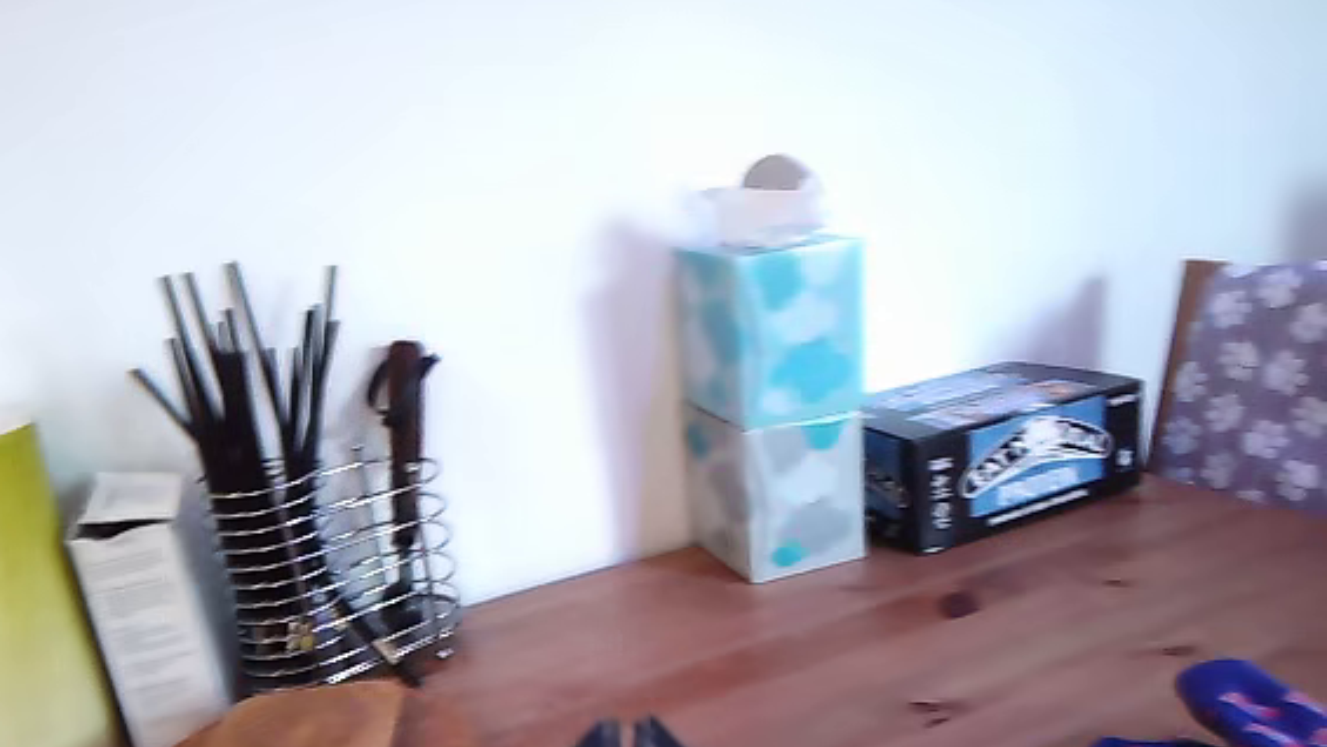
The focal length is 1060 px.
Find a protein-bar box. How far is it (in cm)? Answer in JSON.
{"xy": [980, 452], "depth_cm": 80.7}
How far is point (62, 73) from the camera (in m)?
0.613
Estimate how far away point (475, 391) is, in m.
0.774
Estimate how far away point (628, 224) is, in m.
0.790
